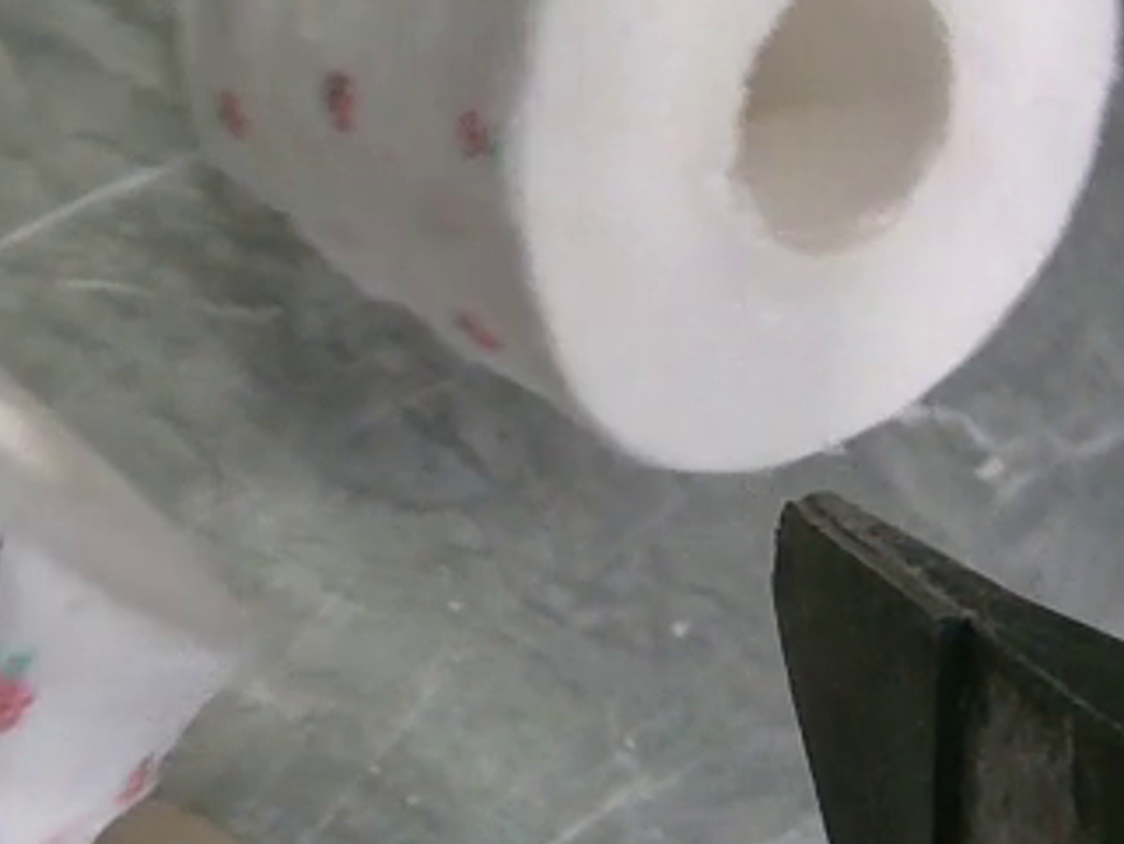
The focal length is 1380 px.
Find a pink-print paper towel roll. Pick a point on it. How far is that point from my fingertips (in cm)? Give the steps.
Where the fingertips would meet: at (407, 503), depth: about 14.9 cm
Pink-print paper towel roll: at (663, 40), depth: about 16.6 cm
Ahead = object depth - fingertip depth = 16.6 - 14.9 = 1.7 cm
Right of the fingertips: about 3.1 cm
Down from the fingertips: about -5.4 cm
Distance = sqrt(ahead^2 + right^2 + down^2) = sqrt(1.7^2 + 3.1^2 + (-5.4)^2) = 6.5 cm
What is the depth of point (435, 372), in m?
0.31
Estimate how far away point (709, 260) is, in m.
0.18
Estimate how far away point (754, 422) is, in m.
0.20
